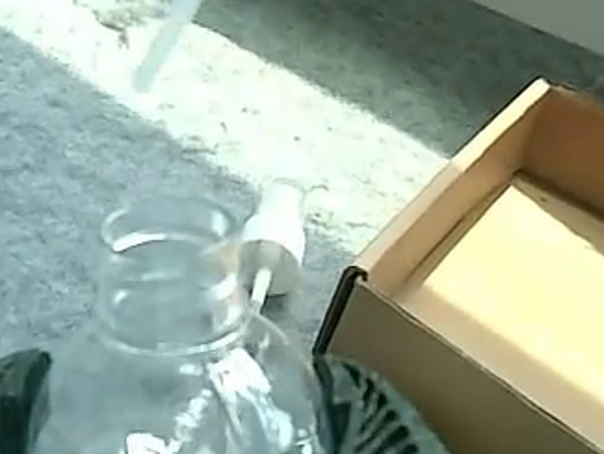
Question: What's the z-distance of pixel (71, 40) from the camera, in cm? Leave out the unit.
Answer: 35.8

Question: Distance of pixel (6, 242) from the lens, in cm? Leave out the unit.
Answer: 26.6

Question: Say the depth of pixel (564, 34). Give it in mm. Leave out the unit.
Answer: 458

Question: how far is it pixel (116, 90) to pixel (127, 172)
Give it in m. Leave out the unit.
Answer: 0.052

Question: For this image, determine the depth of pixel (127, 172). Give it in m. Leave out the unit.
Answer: 0.304

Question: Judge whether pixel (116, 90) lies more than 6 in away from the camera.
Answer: Yes

